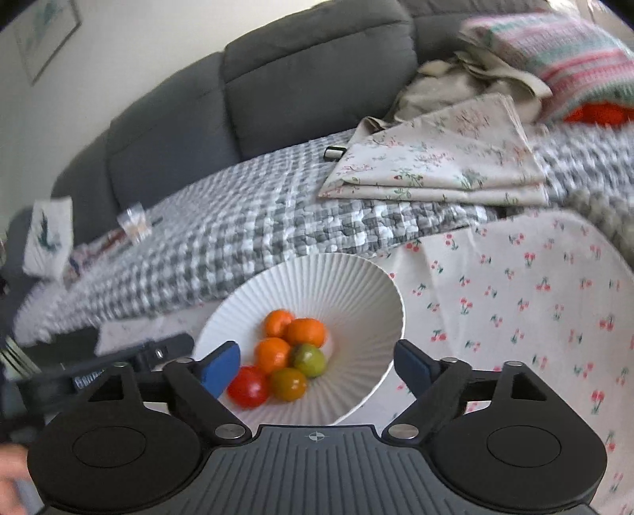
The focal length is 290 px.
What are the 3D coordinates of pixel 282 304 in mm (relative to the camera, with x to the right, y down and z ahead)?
(-39, 33, 326)

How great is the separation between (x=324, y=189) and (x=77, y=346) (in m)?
0.625

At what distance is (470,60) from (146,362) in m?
0.722

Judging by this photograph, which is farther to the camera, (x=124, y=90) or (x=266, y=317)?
(x=124, y=90)

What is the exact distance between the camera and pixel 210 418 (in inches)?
2.41

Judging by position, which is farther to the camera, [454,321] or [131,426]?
[454,321]

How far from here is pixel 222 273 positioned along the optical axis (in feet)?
1.300

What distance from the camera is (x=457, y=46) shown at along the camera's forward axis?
0.542 metres

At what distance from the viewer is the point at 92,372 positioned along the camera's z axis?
115 millimetres

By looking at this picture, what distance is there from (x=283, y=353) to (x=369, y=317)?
82 mm

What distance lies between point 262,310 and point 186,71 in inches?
37.50

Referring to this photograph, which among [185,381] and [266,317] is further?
[266,317]

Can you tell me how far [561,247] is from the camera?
0.222 metres

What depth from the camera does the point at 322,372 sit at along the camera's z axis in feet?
0.809

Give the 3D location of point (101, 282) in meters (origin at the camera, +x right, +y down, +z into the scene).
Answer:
(-0.457, 0.018, 0.504)

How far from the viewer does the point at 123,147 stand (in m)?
0.868

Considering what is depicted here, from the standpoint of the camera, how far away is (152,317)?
442 millimetres
